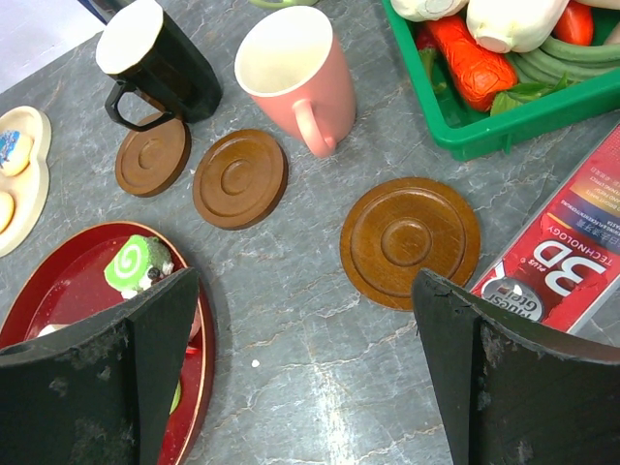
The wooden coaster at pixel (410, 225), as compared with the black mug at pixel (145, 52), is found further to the right in the image.
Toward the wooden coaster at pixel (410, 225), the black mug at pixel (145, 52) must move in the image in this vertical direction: down.
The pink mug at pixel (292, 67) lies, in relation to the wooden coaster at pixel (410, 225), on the left side of it in the image.
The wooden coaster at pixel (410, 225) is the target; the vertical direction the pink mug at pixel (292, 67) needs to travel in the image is down.
